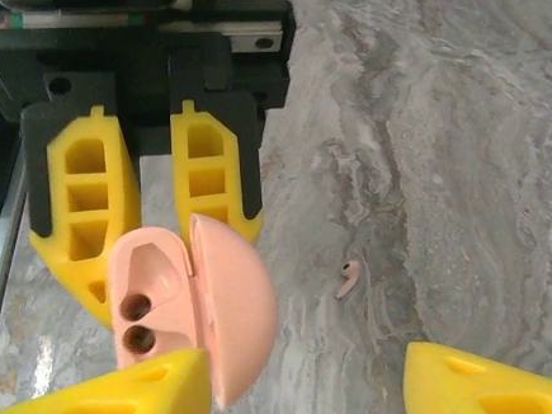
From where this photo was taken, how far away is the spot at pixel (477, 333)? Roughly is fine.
Looks like 37 centimetres.
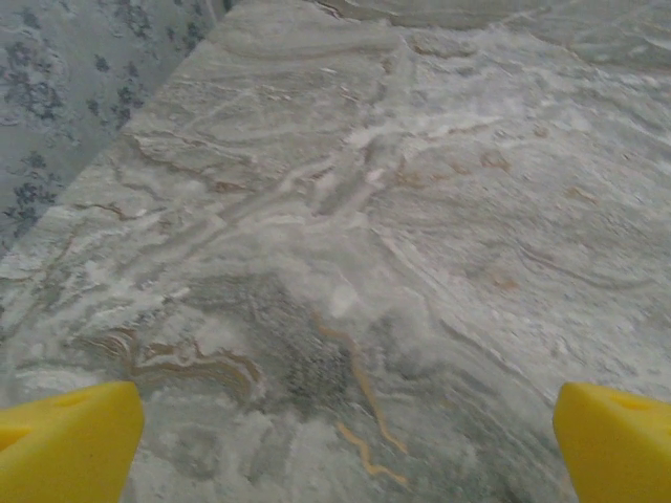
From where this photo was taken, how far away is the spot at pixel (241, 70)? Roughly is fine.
Looks like 30 centimetres.
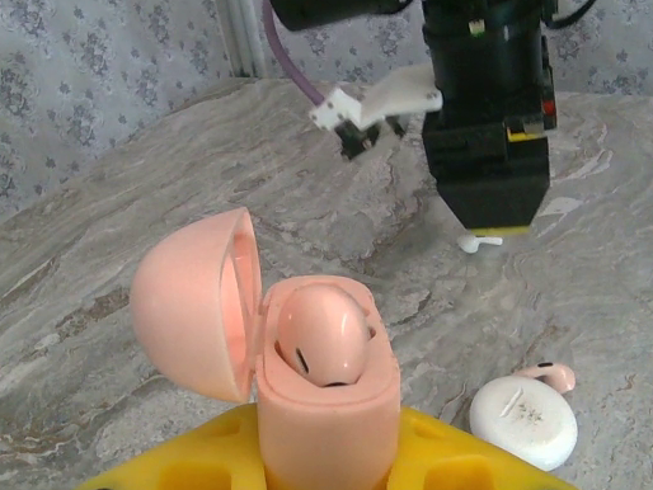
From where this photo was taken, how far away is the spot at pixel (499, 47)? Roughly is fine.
Looks like 25 centimetres.
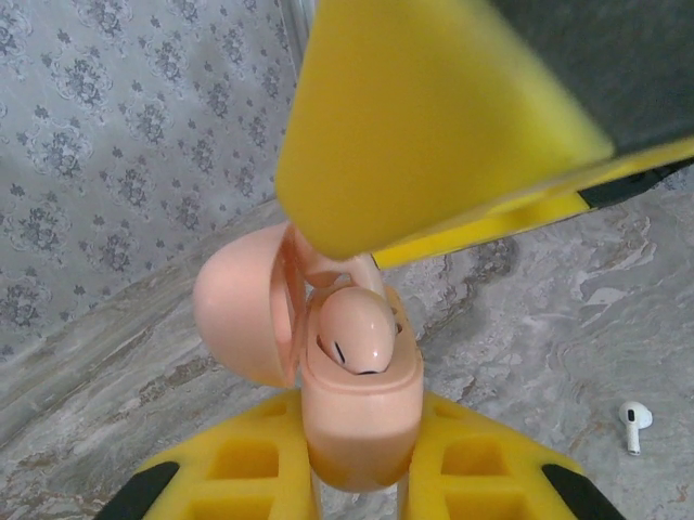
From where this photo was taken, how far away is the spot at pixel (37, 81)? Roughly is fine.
Looks like 45 centimetres.
